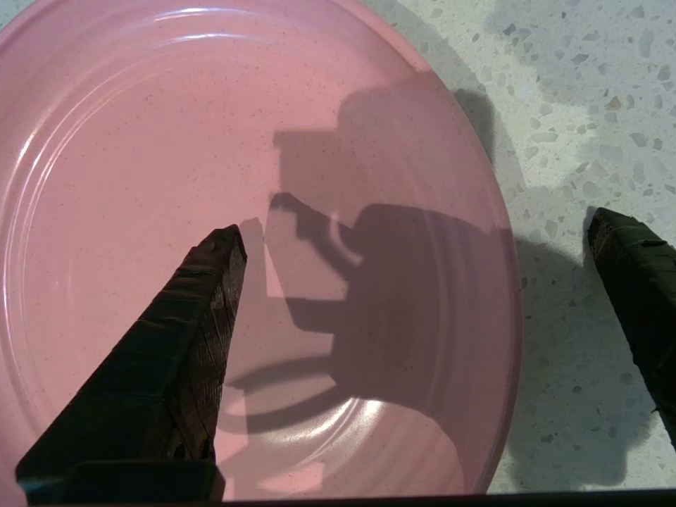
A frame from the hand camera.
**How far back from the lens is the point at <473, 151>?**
Approx. 11.8 centimeters

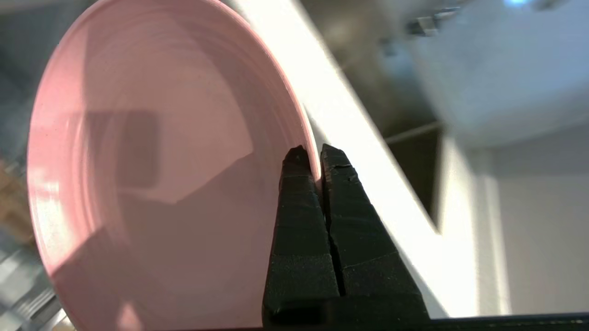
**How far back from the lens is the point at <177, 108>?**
Approx. 15.8 centimeters

